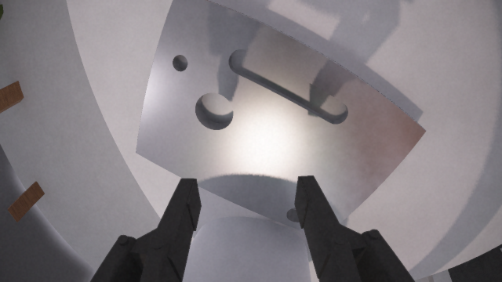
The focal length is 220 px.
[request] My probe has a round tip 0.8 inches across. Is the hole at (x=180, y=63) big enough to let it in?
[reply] No.
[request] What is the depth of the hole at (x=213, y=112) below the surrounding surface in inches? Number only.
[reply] 0.5
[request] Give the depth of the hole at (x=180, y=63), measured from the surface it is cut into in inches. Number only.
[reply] 0.3
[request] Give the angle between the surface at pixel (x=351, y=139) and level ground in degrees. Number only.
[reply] 0
